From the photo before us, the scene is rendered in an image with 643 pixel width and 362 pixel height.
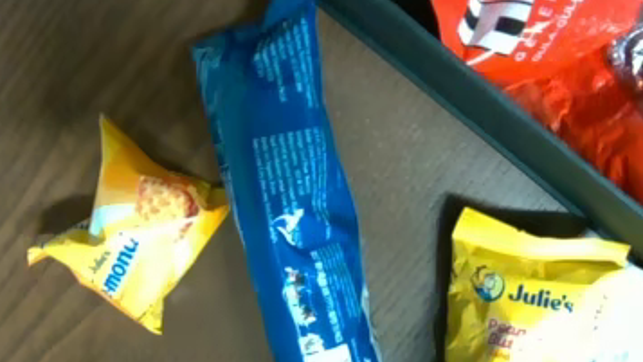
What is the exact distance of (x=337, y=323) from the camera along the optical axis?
21.3 cm

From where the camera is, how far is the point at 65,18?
250 millimetres

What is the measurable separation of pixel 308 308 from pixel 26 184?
0.143m

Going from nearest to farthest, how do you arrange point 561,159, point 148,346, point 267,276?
point 561,159 → point 267,276 → point 148,346

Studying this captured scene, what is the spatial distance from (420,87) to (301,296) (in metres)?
0.096

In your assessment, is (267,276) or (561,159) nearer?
(561,159)

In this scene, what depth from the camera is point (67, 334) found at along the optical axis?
26.4 centimetres

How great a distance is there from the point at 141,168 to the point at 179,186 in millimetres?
16

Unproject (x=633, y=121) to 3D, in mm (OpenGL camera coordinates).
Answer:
(100, 19, -189)

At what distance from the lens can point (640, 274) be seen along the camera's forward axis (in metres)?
0.240

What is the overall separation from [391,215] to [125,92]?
0.409 feet

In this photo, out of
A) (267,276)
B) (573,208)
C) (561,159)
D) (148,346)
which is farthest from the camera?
(148,346)

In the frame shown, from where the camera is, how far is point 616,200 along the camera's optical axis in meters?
0.166

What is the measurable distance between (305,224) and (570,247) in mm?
102

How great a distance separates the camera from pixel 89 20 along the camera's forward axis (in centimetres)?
24.9

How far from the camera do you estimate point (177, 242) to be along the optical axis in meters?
0.230

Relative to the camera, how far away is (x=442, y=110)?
0.789 feet

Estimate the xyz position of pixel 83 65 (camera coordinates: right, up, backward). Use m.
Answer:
(-0.102, 0.049, -0.251)

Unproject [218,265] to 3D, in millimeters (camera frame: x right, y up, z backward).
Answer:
(-45, -37, -254)

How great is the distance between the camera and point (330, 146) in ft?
0.715

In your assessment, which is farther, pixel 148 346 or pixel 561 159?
pixel 148 346

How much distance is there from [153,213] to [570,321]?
162 mm

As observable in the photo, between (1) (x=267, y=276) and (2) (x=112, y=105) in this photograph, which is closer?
(1) (x=267, y=276)
